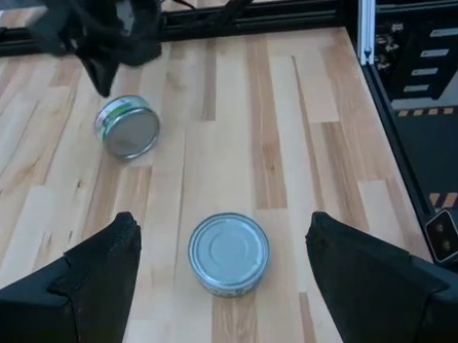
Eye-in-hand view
The forward distance from the fingertips along the tool axis to the green-label tuna tin @ 125,121 is 34 cm.
The approach depth from the fingertips to the tuna can @ 228,242 is about 21 cm.
The gripper is lined up with the tuna can @ 228,242 once it moves 3 cm right and 14 cm down.
From the hand's current position, the green-label tuna tin @ 125,121 is to the left.
